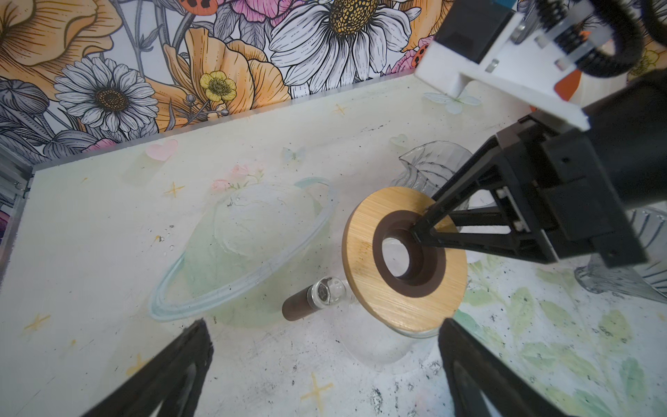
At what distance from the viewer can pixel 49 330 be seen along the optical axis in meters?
0.259

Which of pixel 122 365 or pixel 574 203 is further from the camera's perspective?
pixel 122 365

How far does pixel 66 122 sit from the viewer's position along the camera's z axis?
15.34 inches

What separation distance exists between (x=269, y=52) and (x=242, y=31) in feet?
0.182

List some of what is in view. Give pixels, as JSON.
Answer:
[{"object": "wooden ring lid", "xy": [396, 299]}, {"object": "glass carafe", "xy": [378, 346]}]

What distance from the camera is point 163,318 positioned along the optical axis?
0.268m

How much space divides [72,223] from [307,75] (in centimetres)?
45.6

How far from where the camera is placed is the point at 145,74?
1.264ft

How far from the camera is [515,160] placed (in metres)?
0.126

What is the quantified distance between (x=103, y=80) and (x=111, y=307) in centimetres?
32.5

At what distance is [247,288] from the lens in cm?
28.7

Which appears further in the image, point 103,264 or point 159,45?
point 159,45

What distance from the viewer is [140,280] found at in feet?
0.950

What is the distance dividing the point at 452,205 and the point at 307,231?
8.18 inches

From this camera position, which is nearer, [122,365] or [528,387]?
[528,387]

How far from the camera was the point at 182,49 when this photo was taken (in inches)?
14.97

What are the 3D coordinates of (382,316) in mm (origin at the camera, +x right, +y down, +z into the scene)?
(38, 71, 154)

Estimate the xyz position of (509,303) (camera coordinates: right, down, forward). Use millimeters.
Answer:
(223, 116, 283)
